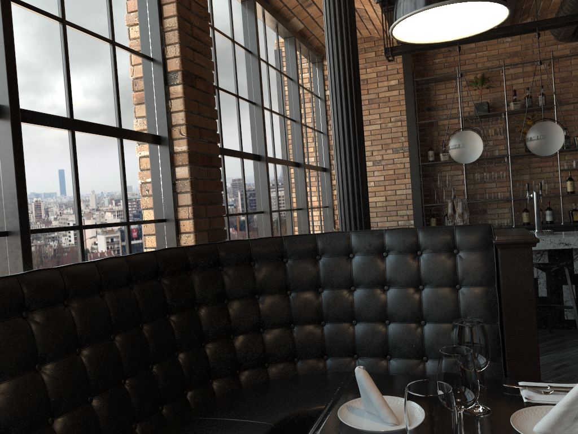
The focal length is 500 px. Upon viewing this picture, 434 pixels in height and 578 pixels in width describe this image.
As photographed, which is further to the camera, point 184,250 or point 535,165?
point 535,165

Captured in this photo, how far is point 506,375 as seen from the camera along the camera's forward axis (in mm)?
2445

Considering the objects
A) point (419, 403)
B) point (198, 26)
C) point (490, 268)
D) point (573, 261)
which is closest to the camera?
point (419, 403)

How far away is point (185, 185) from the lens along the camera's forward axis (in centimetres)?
333

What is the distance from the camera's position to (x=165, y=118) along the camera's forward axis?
3.33m

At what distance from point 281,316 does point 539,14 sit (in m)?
6.17

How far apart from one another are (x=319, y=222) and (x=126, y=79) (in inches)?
162

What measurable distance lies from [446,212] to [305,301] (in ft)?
15.7

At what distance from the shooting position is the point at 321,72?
722 cm

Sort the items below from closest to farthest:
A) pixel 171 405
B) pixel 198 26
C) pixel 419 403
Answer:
1. pixel 419 403
2. pixel 171 405
3. pixel 198 26

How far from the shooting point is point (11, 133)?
2174 millimetres

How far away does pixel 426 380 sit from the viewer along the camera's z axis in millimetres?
1069

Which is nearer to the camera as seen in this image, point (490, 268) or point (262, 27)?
point (490, 268)

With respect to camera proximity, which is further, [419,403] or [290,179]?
[290,179]

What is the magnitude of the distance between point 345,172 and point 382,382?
65.7 inches

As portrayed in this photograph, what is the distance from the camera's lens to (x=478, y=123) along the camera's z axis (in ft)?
22.8

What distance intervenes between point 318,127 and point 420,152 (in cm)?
154

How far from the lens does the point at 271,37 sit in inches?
218

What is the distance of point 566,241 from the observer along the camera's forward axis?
4.56m

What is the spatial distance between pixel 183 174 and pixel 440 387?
2.57 metres

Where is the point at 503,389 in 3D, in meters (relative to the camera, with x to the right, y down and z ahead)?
(0.65, 0.52, 1.51)

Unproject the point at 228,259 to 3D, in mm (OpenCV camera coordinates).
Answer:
(-308, 218, 2566)

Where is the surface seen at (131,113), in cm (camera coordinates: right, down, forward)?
(-97, -64, 310)
